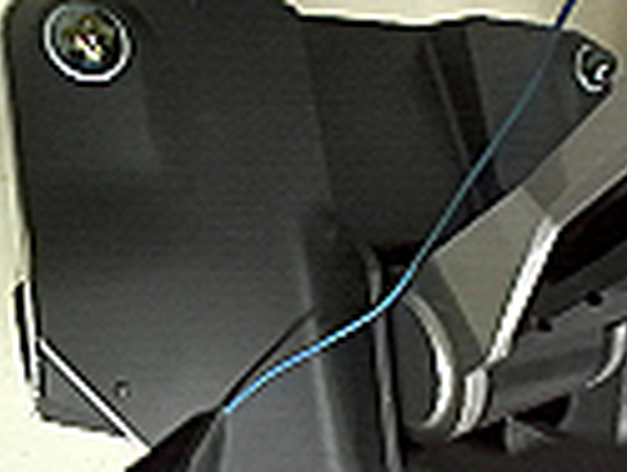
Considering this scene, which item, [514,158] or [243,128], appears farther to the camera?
[514,158]

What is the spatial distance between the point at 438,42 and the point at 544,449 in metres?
0.491

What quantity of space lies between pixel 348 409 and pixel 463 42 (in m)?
0.383

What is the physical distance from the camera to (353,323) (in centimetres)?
31.1

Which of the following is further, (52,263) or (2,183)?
(2,183)

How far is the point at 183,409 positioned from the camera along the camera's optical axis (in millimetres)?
301

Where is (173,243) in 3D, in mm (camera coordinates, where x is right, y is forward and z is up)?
(-99, 317, -5)

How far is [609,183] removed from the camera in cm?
21.8

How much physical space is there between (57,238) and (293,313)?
0.555ft

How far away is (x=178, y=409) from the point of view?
0.299 metres

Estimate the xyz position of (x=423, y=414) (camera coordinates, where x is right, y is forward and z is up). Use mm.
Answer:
(73, 308, -119)

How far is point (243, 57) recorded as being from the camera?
13.98 inches

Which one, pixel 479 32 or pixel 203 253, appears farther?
pixel 479 32

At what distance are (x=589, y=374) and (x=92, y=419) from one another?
356 mm

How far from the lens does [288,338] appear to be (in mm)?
331

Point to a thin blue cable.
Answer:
(398,288)

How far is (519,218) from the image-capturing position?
259 millimetres

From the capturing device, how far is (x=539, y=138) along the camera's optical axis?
50.2cm
